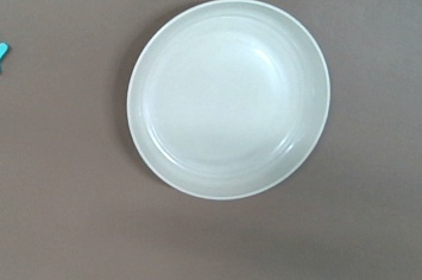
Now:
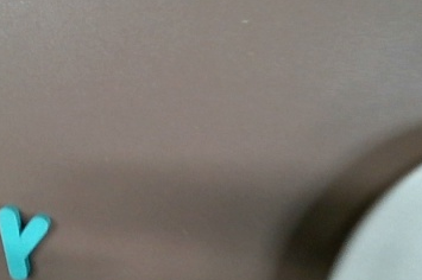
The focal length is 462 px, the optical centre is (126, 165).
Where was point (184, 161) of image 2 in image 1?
[71, 18]
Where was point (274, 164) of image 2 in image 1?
[113, 20]
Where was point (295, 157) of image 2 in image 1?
[123, 17]
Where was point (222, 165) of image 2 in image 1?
[89, 20]
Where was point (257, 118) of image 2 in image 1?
out of view
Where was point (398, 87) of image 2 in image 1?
out of view
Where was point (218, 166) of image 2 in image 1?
[87, 21]
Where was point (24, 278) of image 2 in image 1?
out of view
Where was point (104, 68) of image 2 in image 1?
out of view
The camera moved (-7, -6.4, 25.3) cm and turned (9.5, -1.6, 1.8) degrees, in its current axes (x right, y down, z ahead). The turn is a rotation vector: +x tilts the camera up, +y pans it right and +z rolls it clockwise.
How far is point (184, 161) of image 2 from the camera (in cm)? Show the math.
In image 1: (71, 18)
Lens distortion: small
Corrected for the turn = (71, 18) rotated by (-9.5, 1.6, -1.8) degrees = (83, 101)
Disparity in x = 83 - 184 = -101 px
Pixels from centre = 83 - 126 = -43 px
Depth = (focal length * move right - pixels from centre * move ahead) / disparity = (462 * (-7) - (-43) * 25.3) / (-101) = (-3234 - (-1087.9)) / (-101) = -2146.1 / (-101) = 21.2 cm
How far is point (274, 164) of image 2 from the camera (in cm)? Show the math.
In image 1: (113, 20)
Lens distortion: small
Corrected for the turn = (113, 20) rotated by (-9.5, 1.6, -1.8) degrees = (123, 101)
Disparity in x = 123 - 274 = -151 px
Pixels from centre = 123 - 126 = -3 px
Depth = (focal length * move right - pixels from centre * move ahead) / disparity = (462 * (-7) - (-3) * 25.3) / (-151) = (-3234 - (-75.9)) / (-151) = -3158.1 / (-151) = 20.9 cm
